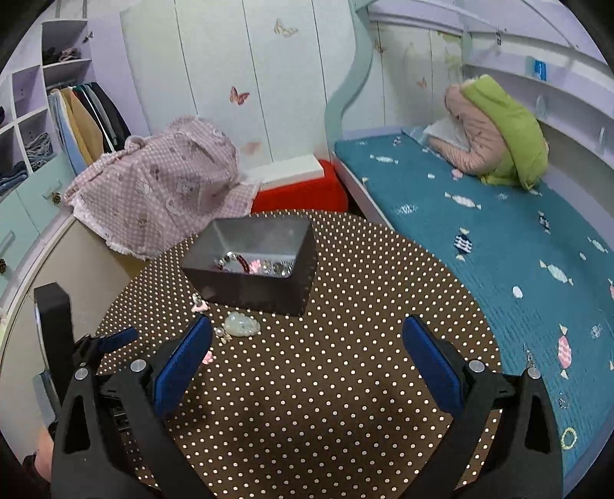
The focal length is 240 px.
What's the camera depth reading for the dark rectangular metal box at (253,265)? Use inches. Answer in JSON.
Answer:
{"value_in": 12.6}
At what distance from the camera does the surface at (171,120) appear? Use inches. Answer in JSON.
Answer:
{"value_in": 44.6}
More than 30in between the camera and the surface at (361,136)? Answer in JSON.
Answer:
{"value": true}
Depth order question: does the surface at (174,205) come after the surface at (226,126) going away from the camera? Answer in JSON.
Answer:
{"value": false}
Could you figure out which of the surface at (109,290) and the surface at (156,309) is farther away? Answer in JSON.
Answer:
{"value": "surface at (109,290)"}
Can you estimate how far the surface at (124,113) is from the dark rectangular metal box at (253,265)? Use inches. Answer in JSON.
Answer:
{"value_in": 58.3}
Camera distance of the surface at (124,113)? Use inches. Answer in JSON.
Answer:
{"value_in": 36.8}
